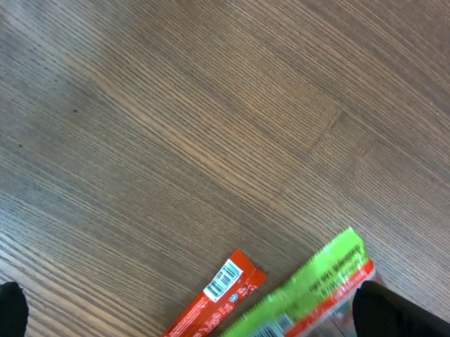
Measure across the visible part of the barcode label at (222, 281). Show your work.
Physical size ≈ 3.3 cm
Opposite edges: (209, 298), (236, 265)
Size in pixels = √((236 − 209)² + (298 − 265)²) = 43 px
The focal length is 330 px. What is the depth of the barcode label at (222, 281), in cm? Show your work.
Depth = focal length × physical size ÷ size in pixels = 330 × 3.3 ÷ 43 = 25.3 cm
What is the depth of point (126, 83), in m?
0.235
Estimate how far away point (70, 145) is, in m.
0.237
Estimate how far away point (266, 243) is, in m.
0.263
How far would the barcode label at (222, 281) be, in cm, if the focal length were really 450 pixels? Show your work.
Depth = focal length × physical size ÷ size in pixels = 450 × 3.3 ÷ 43 = 34.5 cm
